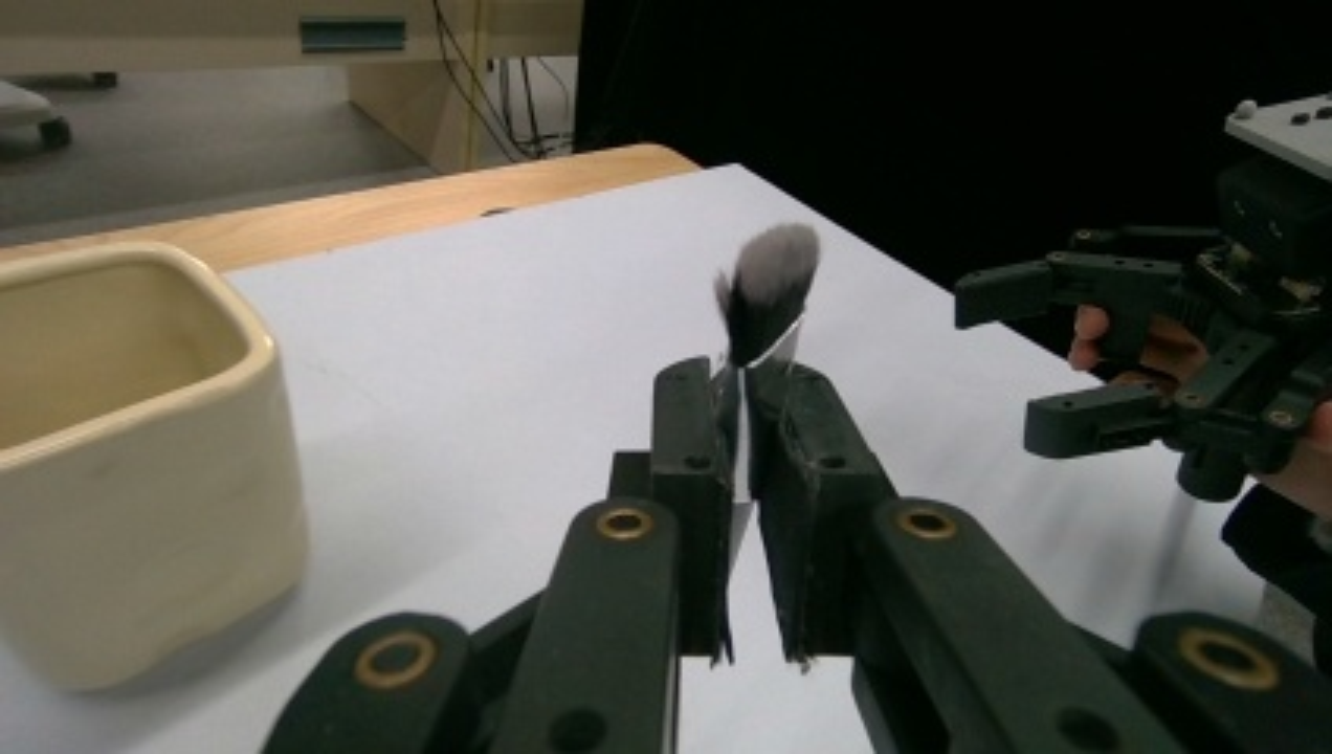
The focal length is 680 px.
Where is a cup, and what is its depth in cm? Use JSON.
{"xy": [127, 457], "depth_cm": 16.4}
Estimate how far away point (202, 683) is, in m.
0.220
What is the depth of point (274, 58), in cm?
126.5
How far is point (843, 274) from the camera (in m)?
0.540
